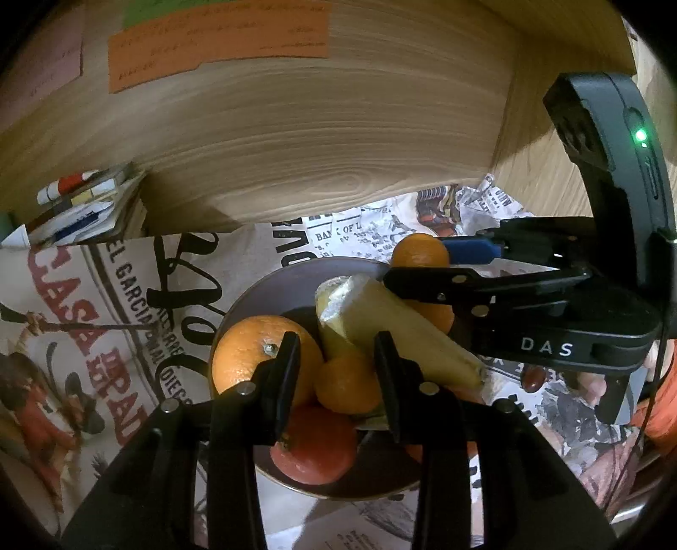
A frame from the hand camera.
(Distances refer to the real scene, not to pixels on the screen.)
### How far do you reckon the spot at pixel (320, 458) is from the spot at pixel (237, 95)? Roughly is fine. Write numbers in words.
two hundred seventy-four millimetres

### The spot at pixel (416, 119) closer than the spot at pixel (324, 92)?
no

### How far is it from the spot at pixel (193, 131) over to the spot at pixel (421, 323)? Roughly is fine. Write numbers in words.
two hundred forty-two millimetres

